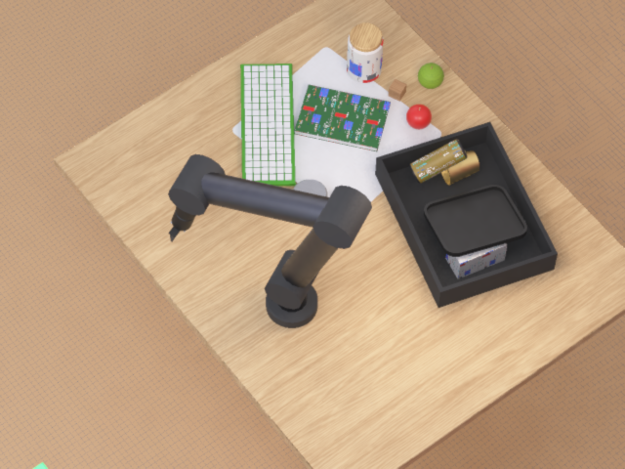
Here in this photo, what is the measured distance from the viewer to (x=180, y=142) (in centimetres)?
548.9

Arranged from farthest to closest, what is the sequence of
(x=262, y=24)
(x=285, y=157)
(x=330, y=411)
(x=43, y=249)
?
1. (x=262, y=24)
2. (x=43, y=249)
3. (x=285, y=157)
4. (x=330, y=411)

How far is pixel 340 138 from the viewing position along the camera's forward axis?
548.3cm

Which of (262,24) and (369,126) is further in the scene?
(262,24)

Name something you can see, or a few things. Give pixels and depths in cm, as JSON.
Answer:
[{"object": "can", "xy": [438, 161], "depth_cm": 532.9}, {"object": "jar", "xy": [364, 53], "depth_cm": 547.9}]

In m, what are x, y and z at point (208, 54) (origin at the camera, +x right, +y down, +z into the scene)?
(-0.300, -0.520, 6.435)

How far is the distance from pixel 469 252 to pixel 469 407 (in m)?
0.370

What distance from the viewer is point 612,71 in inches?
252.94

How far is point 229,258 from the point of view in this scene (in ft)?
17.453

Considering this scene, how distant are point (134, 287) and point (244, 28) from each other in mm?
915

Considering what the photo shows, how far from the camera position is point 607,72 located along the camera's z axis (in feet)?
21.071

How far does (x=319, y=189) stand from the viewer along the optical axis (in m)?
5.383

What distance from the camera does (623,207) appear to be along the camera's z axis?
6186mm

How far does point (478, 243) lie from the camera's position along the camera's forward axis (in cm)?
524.5

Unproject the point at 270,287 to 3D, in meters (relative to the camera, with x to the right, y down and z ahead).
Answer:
(-0.095, 0.122, 5.114)

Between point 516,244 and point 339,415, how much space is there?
0.626 meters

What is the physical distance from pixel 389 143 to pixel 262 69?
1.235 feet

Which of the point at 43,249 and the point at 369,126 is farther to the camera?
the point at 43,249
